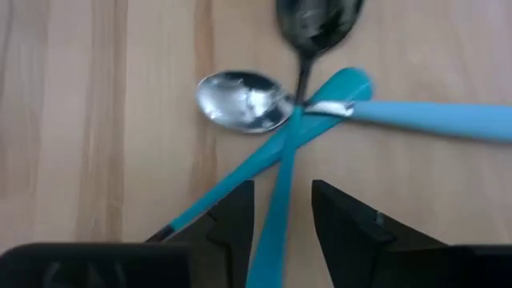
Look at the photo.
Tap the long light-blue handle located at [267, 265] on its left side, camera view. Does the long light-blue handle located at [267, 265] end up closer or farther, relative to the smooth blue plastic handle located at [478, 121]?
Closer

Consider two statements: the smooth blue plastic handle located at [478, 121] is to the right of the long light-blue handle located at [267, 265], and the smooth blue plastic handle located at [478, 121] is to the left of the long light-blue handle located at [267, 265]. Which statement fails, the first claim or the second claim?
The second claim

